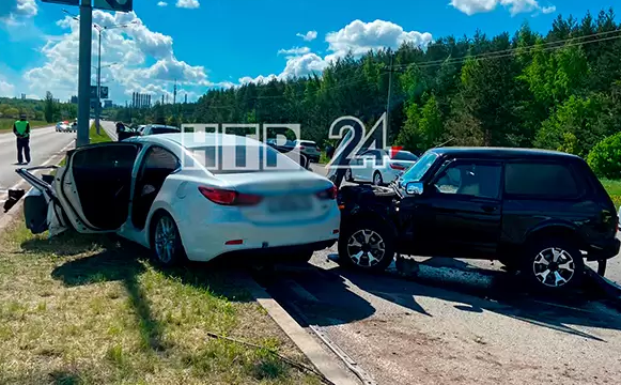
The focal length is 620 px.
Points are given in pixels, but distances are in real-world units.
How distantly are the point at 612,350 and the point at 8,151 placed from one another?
30267 millimetres

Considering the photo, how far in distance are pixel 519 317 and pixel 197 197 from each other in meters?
3.42

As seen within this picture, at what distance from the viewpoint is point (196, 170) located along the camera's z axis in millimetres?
6596

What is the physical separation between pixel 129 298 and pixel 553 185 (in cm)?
484

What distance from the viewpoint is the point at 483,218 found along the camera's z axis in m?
7.12

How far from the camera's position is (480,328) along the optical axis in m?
5.58

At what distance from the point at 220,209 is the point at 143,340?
6.37ft

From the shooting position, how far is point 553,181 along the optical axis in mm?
7174

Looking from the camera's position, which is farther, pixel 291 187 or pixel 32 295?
pixel 291 187

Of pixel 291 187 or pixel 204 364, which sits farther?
pixel 291 187

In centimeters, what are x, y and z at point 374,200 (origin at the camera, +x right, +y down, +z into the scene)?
(78, 10, 749)

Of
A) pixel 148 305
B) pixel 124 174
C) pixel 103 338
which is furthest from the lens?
pixel 124 174

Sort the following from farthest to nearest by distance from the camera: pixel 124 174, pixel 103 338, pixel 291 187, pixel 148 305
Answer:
1. pixel 124 174
2. pixel 291 187
3. pixel 148 305
4. pixel 103 338

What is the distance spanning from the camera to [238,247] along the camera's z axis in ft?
20.0

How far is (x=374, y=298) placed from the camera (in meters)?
6.39

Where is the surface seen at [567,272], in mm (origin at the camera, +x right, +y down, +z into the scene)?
(2866, 892, 6941)

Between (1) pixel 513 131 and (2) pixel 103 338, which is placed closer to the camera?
(2) pixel 103 338

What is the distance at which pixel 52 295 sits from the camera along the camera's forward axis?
5488 millimetres

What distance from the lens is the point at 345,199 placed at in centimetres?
759

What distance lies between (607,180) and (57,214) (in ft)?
92.4

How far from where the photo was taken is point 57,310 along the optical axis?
16.5 feet

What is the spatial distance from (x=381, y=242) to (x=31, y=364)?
14.5ft

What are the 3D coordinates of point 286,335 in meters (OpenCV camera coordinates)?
(-0.18, 1.10, 4.71)
